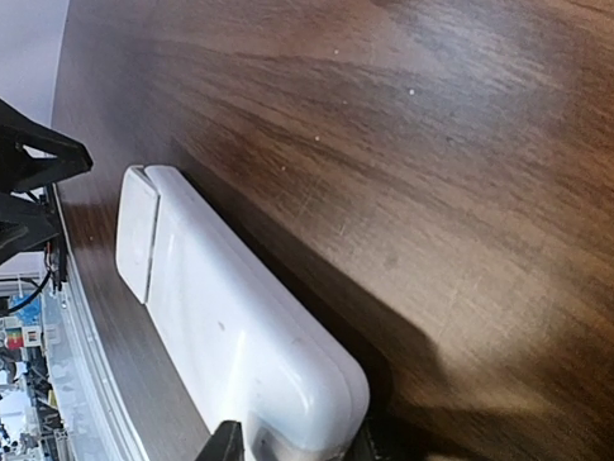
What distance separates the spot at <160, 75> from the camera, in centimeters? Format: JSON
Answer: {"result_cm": 18.7}
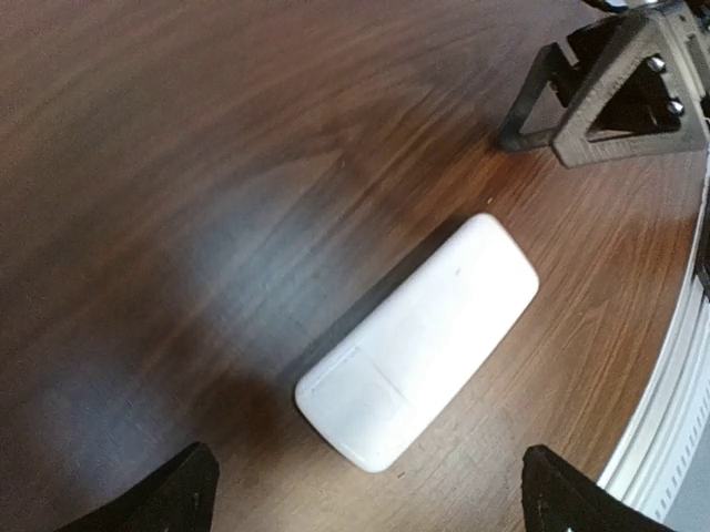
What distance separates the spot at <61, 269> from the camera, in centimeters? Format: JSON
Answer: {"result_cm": 13.6}
